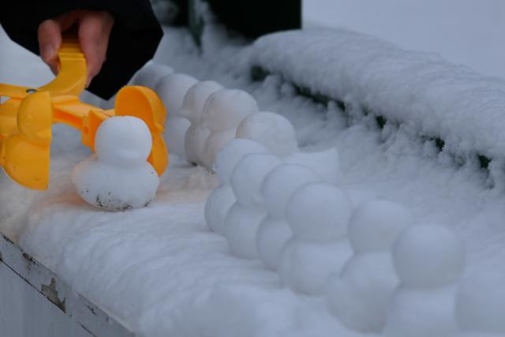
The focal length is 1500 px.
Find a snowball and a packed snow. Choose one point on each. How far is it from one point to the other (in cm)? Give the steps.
Snowball: at (115, 184), depth ≈ 124.0 cm
Packed snow: at (118, 166), depth ≈ 124.4 cm
Difference in the image plane ≈ 1.5 cm
Depth difference = 124.4 - 124.0 = 0.4 cm
Distance = √(difference in the image plane² + depth difference²) = √(1.5² + 0.4²) = 1.6 cm
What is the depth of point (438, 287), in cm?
96.6
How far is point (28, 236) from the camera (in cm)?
125.6
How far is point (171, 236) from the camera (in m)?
1.178
